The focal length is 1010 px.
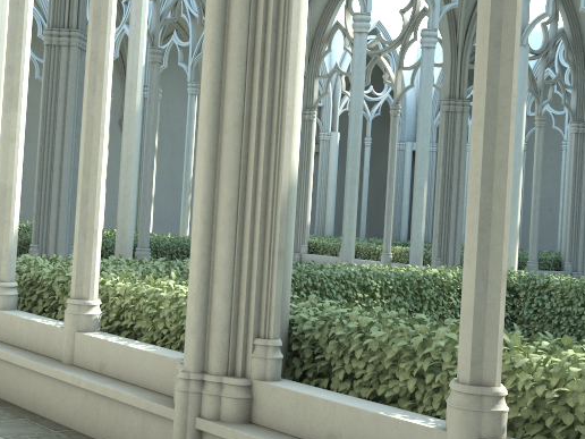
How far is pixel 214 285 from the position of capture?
543cm

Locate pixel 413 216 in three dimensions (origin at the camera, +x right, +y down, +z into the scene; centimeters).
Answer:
(159, -5, 1357)

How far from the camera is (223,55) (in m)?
5.45

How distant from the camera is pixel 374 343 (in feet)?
17.5

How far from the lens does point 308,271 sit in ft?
36.5

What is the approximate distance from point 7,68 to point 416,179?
276 inches

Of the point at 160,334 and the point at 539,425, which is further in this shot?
the point at 160,334

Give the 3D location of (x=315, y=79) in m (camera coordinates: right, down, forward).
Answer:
(0.55, -3.38, 24.43)

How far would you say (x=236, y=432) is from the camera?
16.9ft

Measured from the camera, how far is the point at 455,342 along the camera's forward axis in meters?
5.03

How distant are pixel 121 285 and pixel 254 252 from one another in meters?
2.14

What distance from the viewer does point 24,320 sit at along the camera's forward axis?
288 inches

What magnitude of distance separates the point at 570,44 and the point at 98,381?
65.3 feet

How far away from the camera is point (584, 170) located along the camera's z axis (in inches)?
949

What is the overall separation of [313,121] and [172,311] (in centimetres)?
1809

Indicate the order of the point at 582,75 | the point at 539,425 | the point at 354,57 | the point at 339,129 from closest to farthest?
the point at 539,425 < the point at 354,57 < the point at 582,75 < the point at 339,129

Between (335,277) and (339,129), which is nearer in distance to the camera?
(335,277)

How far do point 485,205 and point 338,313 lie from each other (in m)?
1.87

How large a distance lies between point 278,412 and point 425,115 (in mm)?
8870

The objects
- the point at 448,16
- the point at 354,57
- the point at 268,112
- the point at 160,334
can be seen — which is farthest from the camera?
the point at 448,16

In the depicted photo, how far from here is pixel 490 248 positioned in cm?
435

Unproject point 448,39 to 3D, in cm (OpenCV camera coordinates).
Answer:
(319, -372, 2102)

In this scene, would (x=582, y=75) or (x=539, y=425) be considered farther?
(x=582, y=75)
